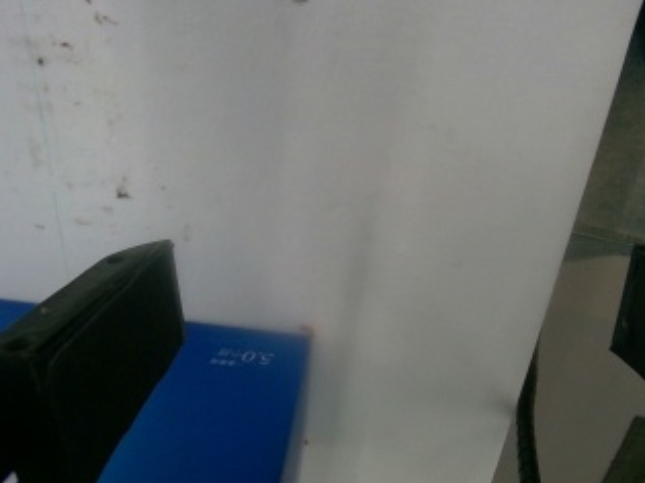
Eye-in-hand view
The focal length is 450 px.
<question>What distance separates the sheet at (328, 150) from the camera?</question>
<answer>I'd estimate 9.5 in.</answer>
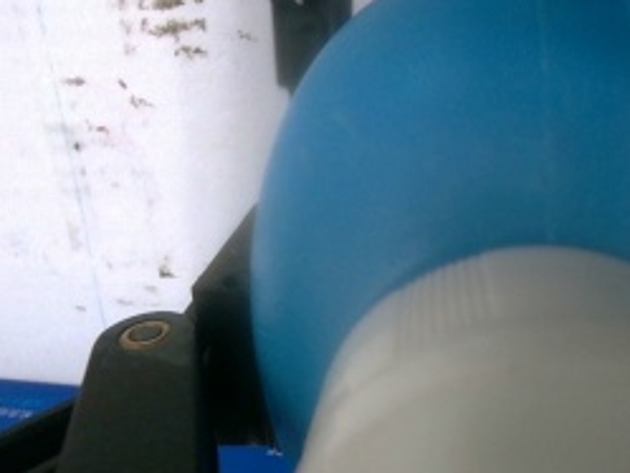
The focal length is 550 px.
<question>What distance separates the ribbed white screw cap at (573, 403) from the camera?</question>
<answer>I'd estimate 2.0 in.</answer>
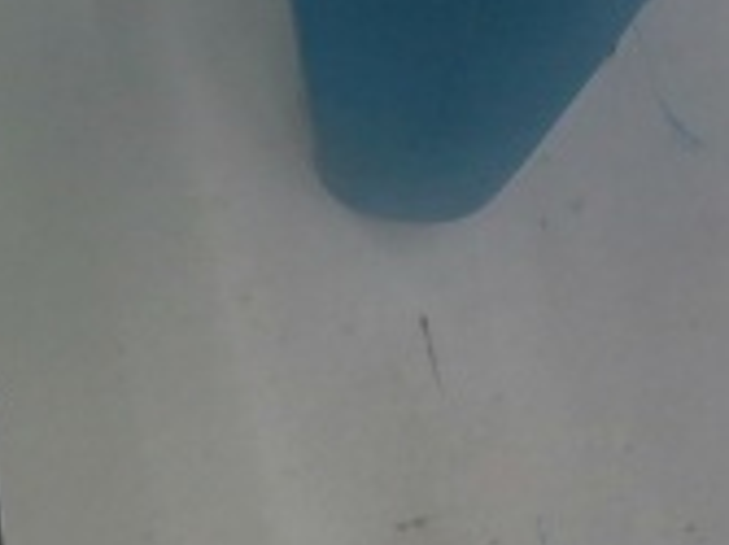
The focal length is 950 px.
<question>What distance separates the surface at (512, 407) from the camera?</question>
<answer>I'd estimate 8.3 in.</answer>
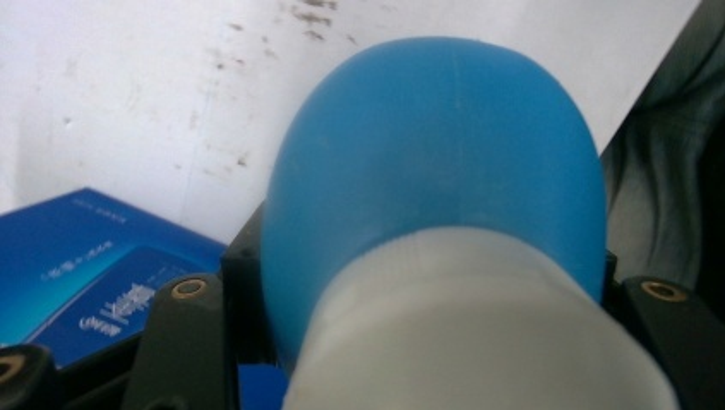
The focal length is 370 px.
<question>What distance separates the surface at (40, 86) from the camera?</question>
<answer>I'd estimate 12.1 in.</answer>
